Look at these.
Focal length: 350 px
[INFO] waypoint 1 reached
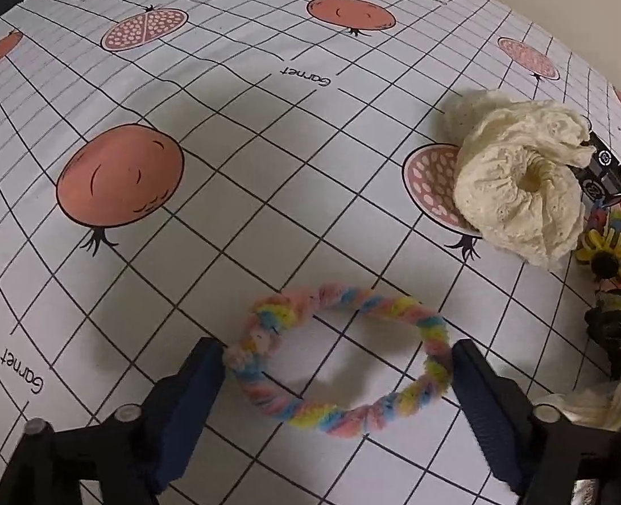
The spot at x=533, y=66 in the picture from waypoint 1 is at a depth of 9.6 inches.
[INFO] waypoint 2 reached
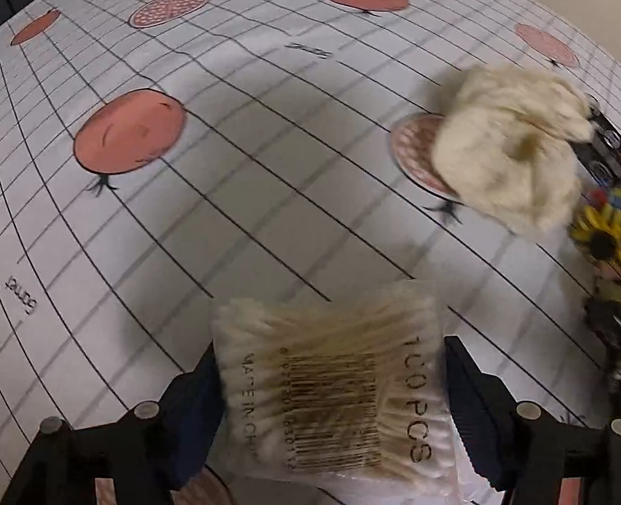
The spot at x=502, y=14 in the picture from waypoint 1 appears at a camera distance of 11.3 inches.
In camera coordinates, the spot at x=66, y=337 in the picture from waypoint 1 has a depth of 4.7 inches.
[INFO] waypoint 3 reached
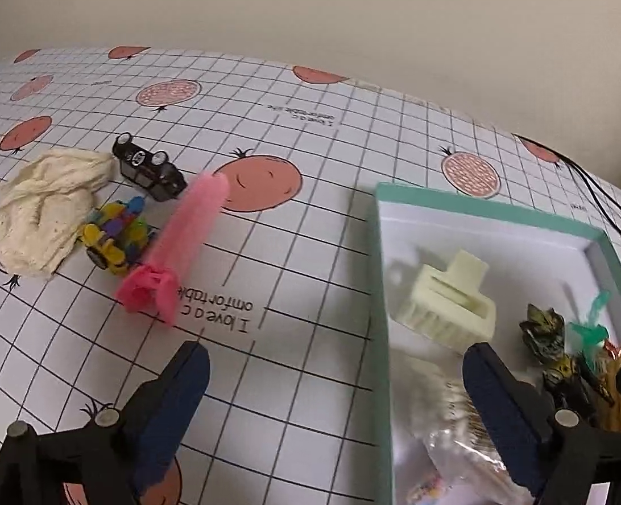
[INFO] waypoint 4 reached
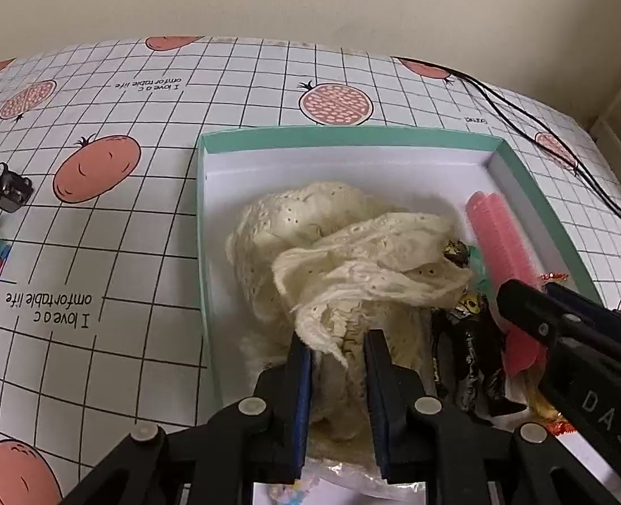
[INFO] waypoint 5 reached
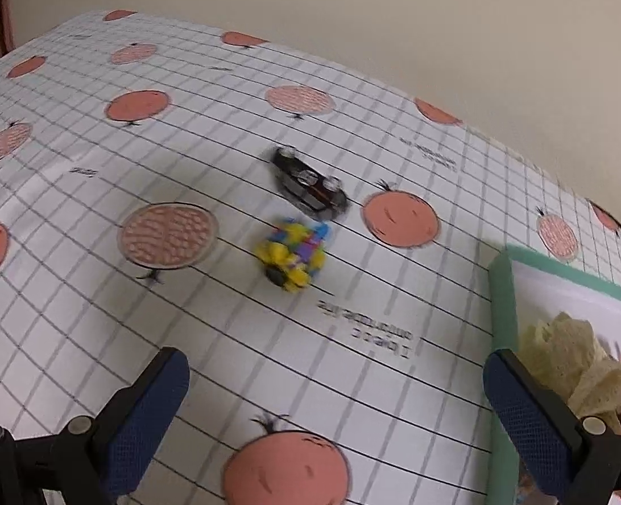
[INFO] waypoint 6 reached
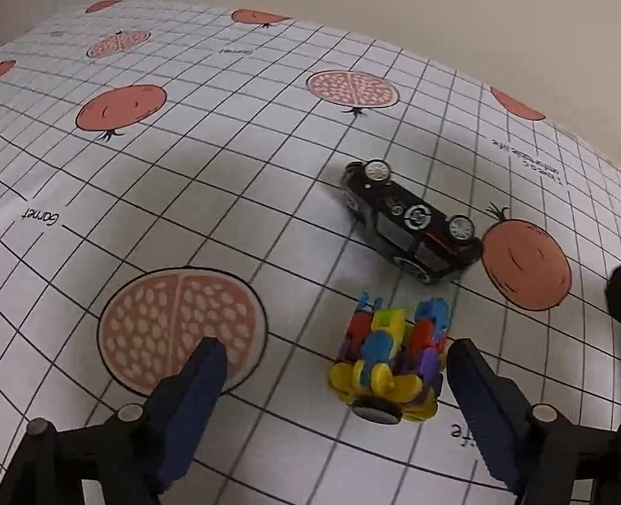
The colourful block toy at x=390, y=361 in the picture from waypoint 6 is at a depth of 4.2 inches.
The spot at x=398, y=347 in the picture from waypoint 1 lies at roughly 5.2 inches from the camera.
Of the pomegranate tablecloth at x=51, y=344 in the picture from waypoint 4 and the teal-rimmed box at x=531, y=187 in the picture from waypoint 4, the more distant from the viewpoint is the teal-rimmed box.
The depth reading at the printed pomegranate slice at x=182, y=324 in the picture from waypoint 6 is 5.3 inches.
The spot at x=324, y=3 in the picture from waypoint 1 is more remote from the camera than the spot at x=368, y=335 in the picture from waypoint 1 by 4.1 inches.
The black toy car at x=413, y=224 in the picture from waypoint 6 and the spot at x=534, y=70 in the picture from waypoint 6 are 11.9 inches apart.
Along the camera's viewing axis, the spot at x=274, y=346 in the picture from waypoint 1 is 5.0 inches out.
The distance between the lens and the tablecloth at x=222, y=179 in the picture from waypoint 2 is 6.1 inches.
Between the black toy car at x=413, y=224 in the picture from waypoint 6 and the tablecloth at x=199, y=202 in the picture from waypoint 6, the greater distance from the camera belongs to the tablecloth.
